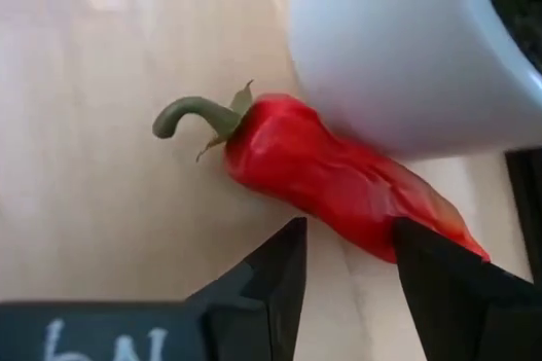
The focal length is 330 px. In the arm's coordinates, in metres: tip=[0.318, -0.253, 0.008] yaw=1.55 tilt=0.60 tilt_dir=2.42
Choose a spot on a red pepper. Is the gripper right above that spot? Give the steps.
Red pepper: at (336, 176)
Spot straight below the gripper: (348, 239)
Error right in the image ≈ -0.007 m
Error up in the image ≈ 0.020 m
Image right, in the arm's axes = (cos(yaw), sin(yaw)) = (cos(1.55), sin(1.55)) = (0.021, 1.000)
Image up, in the arm's axes = (-sin(yaw), cos(yaw)) = (-1.000, 0.021)
Move = error right * image right + error up * image up = -0.007 * (0.021, 1.000) + 0.020 * (-1.000, 0.021) = (-0.020, -0.007) m
New position = tip + move = (0.318, -0.253) + (-0.020, -0.007) = (0.298, -0.260) m
Distance to move = sqrt((-0.020)^2 + (-0.007)^2) = 0.021 m
Lined up (within 0.02 m)? 0.021 >= 0.02, so no
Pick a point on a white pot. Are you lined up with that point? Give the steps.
White pot: at (441, 71)
Spot straight below the gripper: (348, 239)
Error right in the image ≈ 0.010 m
Error up in the image ≈ 0.045 m
Image right, in the arm's axes = (cos(yaw), sin(yaw)) = (cos(1.55), sin(1.55)) = (0.021, 1.000)
Image up, in the arm's axes = (-sin(yaw), cos(yaw)) = (-1.000, 0.021)
Move = error right * image right + error up * image up = 0.010 * (0.021, 1.000) + 0.045 * (-1.000, 0.021) = (-0.045, 0.011) m
New position = tip + move = (0.318, -0.253) + (-0.045, 0.011) = (0.273, -0.242) m
Distance to move = sqrt((-0.045)^2 + 0.011^2) = 0.046 m
Lined up (within 0.02 m)? 0.046 >= 0.02, so no
